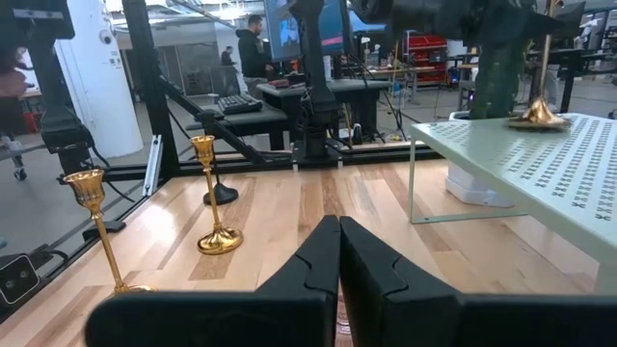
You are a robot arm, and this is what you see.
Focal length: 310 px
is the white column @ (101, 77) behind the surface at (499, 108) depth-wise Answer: Yes
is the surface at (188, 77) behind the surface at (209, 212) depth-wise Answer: Yes
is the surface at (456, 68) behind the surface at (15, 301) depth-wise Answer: Yes
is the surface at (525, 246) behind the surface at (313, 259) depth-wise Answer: Yes
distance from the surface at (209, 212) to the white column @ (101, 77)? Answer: About 375.5 centimetres
